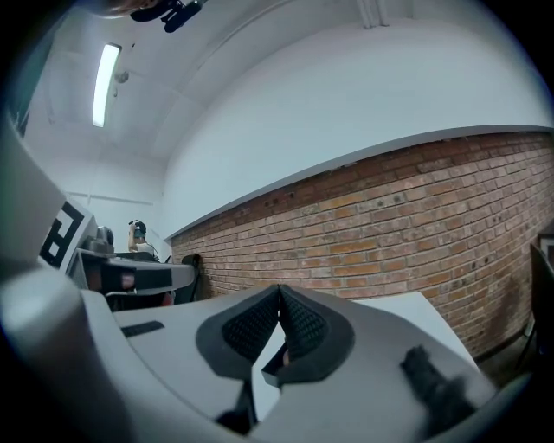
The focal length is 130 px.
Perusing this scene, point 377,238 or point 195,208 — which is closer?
point 377,238

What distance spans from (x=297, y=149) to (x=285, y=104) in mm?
397

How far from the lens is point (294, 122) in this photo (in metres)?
0.644

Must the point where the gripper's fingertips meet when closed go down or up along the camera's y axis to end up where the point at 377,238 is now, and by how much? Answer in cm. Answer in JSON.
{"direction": "down", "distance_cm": 3.1}

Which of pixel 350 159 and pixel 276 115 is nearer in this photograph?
pixel 350 159

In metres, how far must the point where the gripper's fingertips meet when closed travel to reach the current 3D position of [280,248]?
0.716

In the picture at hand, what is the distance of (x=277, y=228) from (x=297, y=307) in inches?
29.73

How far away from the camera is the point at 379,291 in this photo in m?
0.493

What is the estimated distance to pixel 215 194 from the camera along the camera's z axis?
3.258 feet

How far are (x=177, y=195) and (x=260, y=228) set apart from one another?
158.0 cm

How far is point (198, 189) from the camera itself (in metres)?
1.189

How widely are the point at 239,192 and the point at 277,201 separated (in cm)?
26.0

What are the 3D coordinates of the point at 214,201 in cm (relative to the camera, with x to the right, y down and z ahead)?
(-52.3, -16.0, 100.0)

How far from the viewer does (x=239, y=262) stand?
100.5 centimetres

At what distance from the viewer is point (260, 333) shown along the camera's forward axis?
2.99 inches

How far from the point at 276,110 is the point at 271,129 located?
0.531ft

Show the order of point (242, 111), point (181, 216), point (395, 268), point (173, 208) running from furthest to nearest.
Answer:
point (173, 208), point (181, 216), point (242, 111), point (395, 268)

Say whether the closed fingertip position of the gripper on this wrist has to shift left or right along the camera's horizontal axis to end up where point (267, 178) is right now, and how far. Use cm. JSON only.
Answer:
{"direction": "left", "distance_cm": 5.1}

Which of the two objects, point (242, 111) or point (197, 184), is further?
point (197, 184)

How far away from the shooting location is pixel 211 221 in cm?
127.4

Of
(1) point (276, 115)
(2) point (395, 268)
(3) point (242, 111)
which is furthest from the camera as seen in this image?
(3) point (242, 111)

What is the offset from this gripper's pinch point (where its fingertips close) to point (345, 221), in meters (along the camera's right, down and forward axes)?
(0.349, -0.051, 0.512)

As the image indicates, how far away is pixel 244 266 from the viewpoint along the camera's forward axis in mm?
969

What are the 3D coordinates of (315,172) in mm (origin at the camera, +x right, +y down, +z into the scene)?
(196, -253, 649)

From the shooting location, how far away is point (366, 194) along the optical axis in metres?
0.571

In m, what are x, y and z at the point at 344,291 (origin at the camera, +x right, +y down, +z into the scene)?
(0.339, 0.363, 0.585)

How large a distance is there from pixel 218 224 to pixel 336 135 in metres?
1.176
